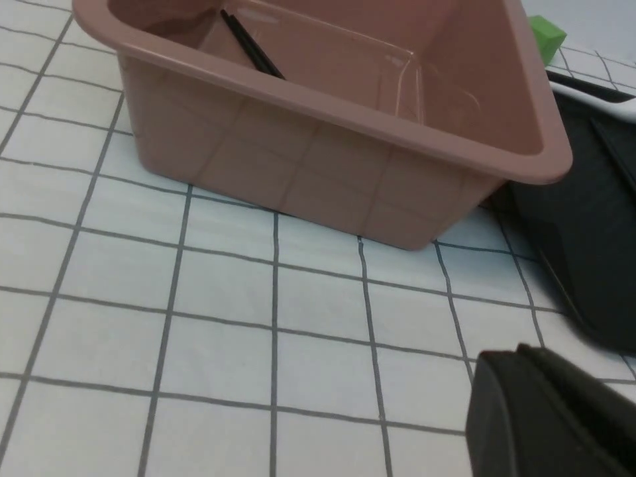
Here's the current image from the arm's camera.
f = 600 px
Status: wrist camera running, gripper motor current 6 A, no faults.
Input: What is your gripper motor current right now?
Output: 6 A
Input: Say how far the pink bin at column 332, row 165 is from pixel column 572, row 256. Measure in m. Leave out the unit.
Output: 0.169
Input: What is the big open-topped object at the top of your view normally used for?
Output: It is normally used for holding or storing things.
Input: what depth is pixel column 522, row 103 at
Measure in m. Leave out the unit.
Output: 0.319
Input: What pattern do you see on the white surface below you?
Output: A grid of dark lines
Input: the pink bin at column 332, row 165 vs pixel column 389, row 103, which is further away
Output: pixel column 389, row 103
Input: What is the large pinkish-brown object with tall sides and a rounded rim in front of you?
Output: It is an open plastic bin.
